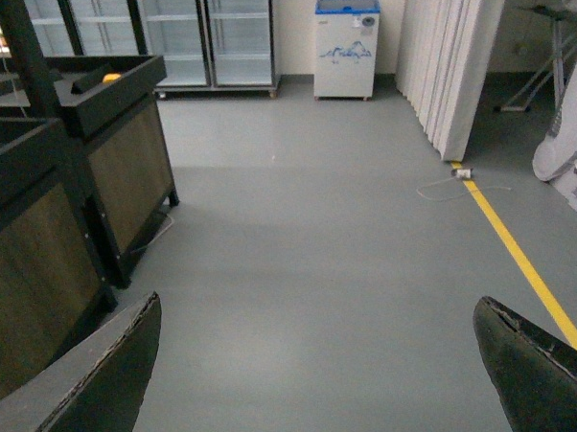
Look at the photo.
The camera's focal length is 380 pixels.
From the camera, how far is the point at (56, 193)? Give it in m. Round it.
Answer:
1.05 metres.
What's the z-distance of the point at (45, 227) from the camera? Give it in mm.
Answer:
It's about 1006 millimetres away.
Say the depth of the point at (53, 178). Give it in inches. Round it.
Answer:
41 inches.
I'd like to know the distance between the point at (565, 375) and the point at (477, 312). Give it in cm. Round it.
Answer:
Approximately 3 centimetres.
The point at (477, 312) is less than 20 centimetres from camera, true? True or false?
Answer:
true
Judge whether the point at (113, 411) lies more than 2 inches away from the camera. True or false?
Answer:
true
